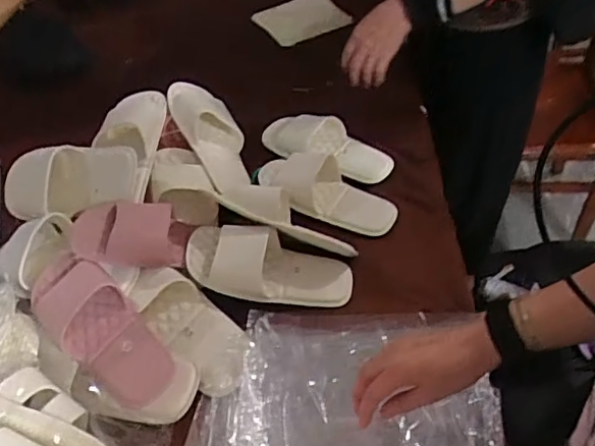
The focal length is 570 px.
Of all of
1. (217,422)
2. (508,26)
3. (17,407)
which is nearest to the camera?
(17,407)

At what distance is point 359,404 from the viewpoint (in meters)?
0.58

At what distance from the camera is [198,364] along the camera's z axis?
0.70 m

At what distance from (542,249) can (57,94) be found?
1.05 m

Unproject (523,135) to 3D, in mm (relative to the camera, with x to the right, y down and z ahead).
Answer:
(541, -209, 1355)

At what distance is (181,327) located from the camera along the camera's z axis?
733 mm

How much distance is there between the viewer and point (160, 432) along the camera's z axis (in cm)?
64.7

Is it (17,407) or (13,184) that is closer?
(17,407)

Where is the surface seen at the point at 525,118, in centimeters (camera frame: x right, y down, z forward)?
(52.6, -24.1, 130.7)

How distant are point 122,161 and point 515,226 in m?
1.08

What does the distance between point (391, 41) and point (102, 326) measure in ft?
2.05

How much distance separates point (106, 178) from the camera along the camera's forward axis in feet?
2.82

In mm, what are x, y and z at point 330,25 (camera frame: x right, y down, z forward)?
(73, -432, 1239)

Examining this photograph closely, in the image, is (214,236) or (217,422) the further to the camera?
(214,236)

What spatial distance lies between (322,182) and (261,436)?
40.0 centimetres

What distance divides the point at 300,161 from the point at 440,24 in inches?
13.62

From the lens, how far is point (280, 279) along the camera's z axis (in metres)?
0.76

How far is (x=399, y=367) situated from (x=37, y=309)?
445mm

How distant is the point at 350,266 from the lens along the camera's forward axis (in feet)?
2.57

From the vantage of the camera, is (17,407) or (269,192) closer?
(17,407)

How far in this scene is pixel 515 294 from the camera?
109.6cm

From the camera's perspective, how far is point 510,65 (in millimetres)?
1165

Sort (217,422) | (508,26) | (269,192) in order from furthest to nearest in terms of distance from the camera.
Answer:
(508,26) → (269,192) → (217,422)
